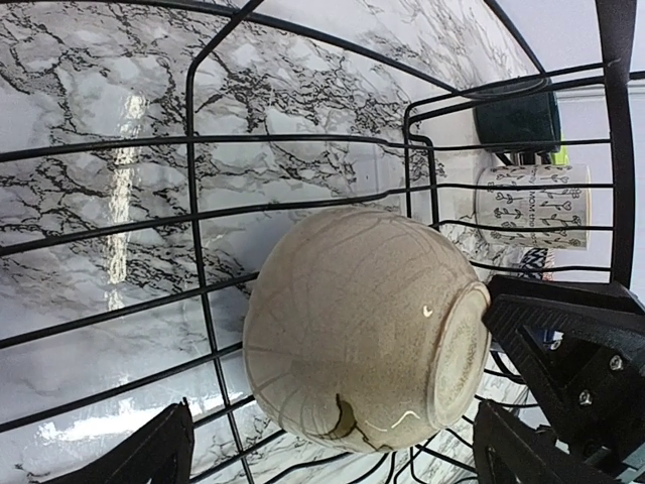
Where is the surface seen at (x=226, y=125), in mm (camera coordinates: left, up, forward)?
(45, 54, 138)

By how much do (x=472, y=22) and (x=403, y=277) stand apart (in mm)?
407

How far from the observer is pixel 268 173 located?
15.6 centimetres

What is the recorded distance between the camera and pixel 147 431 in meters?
0.072

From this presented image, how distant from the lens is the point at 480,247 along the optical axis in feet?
1.138

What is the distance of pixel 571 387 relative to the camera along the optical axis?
0.116 metres

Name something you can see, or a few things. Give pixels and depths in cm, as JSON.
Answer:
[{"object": "tan mug", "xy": [363, 328], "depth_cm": 9.9}]

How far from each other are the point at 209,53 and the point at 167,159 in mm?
52

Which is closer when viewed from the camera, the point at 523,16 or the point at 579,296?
the point at 579,296

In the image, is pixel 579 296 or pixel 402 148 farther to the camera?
pixel 402 148

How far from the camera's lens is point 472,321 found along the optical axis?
117mm

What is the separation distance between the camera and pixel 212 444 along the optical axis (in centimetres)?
13.9

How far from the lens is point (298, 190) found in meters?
0.169

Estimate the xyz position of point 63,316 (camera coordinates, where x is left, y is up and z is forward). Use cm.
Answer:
(9.5, -2.4, 9.5)

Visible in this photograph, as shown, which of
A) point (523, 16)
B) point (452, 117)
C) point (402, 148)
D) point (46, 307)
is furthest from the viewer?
point (523, 16)

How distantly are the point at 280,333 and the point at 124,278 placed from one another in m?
0.064

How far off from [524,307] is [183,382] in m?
0.146

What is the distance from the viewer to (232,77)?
13.7 centimetres
